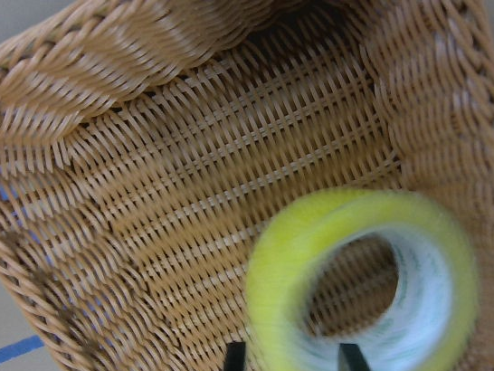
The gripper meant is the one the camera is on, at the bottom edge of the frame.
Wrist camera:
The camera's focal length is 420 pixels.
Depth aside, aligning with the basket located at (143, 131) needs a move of 7.9cm to the left and 9.8cm up.
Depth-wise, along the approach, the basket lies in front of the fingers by 8.9cm.
